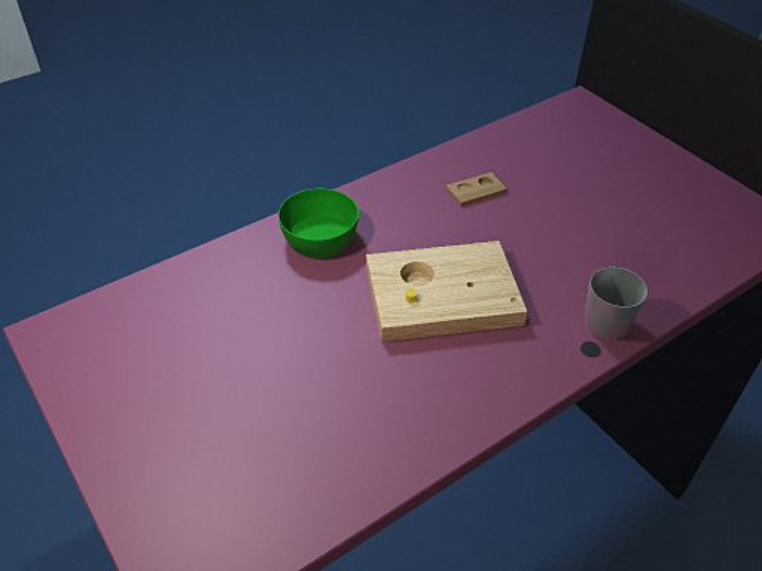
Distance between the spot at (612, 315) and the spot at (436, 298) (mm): 231 millimeters
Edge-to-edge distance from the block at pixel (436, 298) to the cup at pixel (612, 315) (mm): 80 millimeters
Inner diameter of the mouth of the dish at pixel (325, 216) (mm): 116 millimeters
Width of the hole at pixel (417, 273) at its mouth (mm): 48 millimeters
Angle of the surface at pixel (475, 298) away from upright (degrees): 90 degrees
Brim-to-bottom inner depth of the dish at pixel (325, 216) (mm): 45 millimeters
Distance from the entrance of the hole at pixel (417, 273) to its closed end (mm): 19 millimeters
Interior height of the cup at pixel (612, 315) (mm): 69 millimeters
